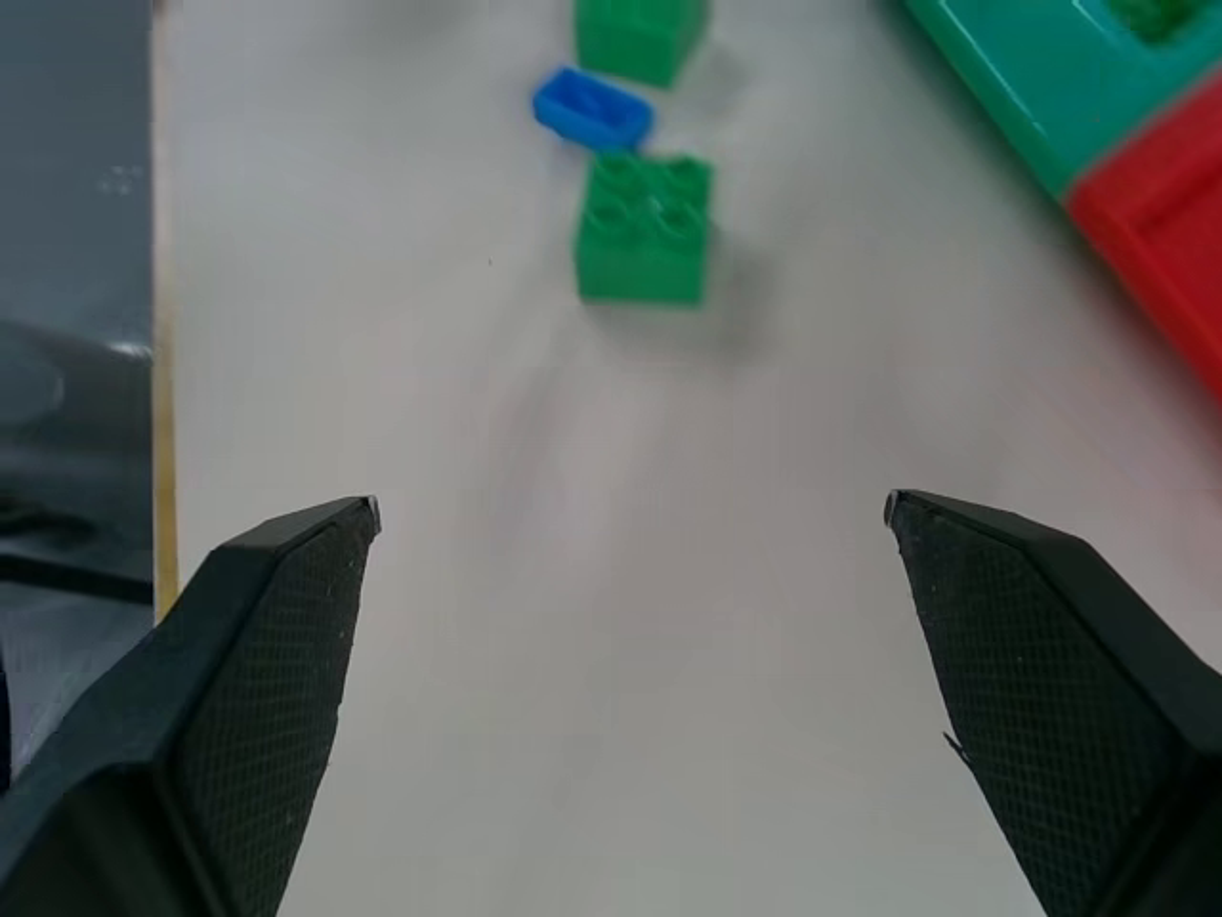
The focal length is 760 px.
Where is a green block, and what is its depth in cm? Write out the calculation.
Position in the image: (642, 230)
Opposite edges: (637, 299), (648, 162)
Size in the image = √((648 - 637)² + (299 - 162)²) = 137 px
Real size ≈ 3.2 cm
Distance = focal length × real size / size in the image = 760 × 3.2 / 137 = 17.8 cm
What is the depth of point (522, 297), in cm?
20.2
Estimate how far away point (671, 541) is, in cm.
16.7
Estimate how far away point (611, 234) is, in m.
0.171
